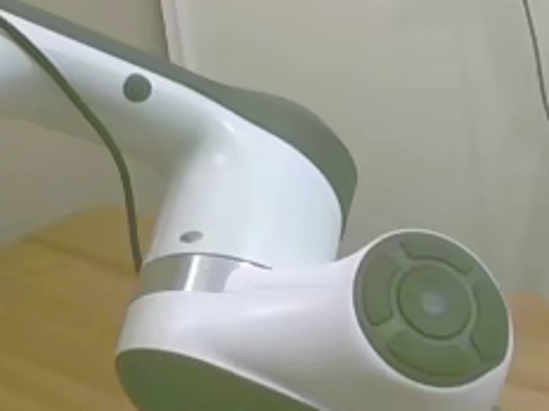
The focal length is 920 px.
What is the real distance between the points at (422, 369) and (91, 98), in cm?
19.5
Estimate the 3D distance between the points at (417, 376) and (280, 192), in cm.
11.6
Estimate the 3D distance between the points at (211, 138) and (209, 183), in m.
0.02
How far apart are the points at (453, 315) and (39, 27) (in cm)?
22.4
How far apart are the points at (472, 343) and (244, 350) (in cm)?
9.5
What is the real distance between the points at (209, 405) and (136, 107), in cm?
14.3
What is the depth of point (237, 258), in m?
0.42
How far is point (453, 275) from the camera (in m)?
0.39
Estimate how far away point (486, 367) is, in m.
0.38
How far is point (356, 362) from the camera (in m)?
0.38
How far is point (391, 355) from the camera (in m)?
0.37
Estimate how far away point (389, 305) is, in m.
0.38
